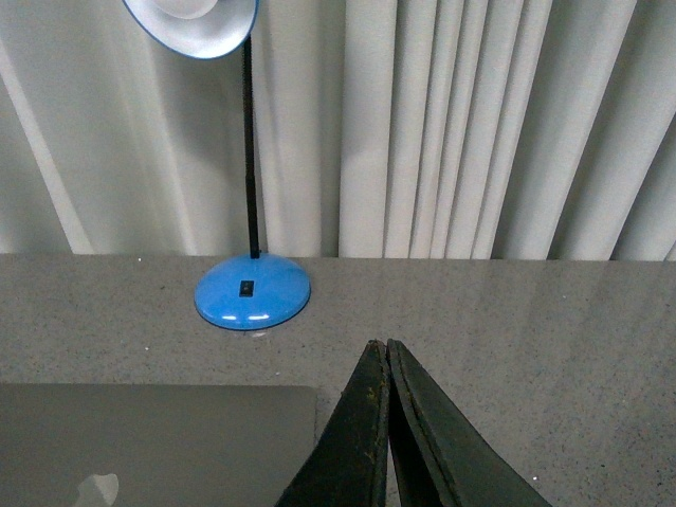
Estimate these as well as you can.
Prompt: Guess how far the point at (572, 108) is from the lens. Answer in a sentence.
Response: That's 47.9 centimeters.

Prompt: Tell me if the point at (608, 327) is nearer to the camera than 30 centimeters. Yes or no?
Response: no

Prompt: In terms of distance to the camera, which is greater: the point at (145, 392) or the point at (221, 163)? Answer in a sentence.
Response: My answer is the point at (221, 163).

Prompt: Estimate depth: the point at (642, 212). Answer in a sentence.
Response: I'd say 57.0 centimeters.

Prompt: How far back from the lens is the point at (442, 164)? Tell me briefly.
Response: Roughly 51.5 centimeters.

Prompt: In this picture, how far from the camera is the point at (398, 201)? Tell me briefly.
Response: Estimated at 54.1 centimeters.

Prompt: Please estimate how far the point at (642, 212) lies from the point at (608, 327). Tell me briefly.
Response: Straight line: 20.1 centimeters.

